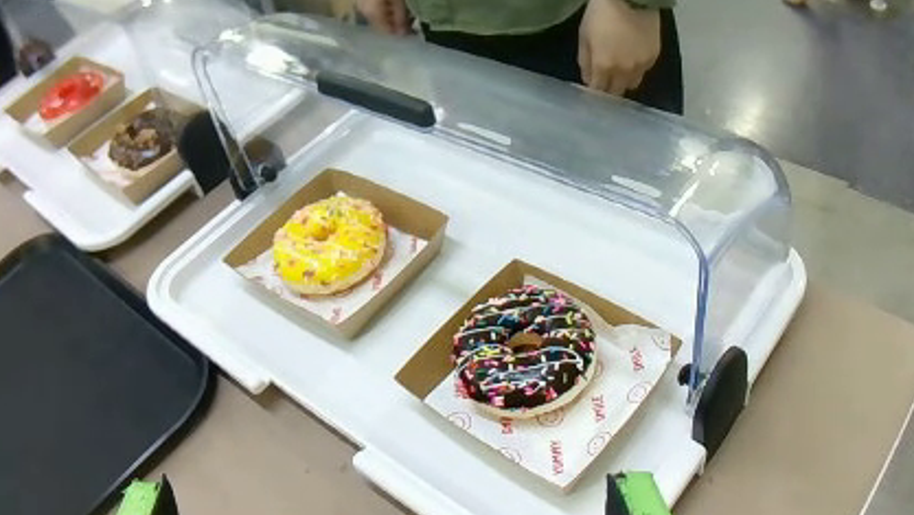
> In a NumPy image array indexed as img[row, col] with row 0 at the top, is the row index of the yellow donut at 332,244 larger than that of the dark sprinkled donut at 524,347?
no
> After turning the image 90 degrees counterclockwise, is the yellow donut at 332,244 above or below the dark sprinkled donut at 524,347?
below
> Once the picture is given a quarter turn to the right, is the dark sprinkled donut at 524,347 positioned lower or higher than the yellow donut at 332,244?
lower
